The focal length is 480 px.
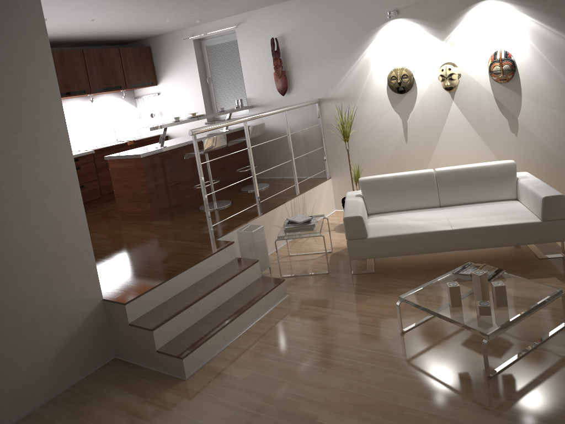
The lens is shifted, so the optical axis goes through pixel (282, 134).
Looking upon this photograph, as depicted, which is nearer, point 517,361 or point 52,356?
point 517,361

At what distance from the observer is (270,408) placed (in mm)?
2733

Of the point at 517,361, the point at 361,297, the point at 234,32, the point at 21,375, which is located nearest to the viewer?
the point at 517,361

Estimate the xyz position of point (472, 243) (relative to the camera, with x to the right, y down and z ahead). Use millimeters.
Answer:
(1567, 899, 3984)

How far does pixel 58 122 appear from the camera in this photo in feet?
10.9

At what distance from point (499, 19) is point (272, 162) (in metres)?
3.42

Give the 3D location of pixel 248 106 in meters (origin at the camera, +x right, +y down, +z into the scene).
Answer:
(-0.48, -0.40, 6.80)

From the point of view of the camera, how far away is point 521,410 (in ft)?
7.96

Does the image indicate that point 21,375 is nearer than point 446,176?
Yes

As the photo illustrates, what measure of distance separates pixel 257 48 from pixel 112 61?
89.3 inches

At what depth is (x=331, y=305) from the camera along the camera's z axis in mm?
3836

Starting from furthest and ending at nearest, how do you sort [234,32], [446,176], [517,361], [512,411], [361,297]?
[234,32]
[446,176]
[361,297]
[517,361]
[512,411]

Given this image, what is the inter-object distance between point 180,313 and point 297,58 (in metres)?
3.76

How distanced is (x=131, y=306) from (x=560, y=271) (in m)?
3.28

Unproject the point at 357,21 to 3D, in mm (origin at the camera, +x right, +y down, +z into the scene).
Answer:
(891, -1351, 5761)

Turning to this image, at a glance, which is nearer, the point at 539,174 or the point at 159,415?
the point at 159,415

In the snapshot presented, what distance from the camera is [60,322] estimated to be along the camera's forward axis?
325 cm

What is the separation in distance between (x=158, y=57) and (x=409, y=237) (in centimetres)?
526

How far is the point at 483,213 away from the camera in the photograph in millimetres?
4203

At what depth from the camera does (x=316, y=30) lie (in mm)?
6091

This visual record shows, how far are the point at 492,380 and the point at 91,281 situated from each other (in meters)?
2.67

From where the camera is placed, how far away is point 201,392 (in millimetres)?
2984

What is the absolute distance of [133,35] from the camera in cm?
717
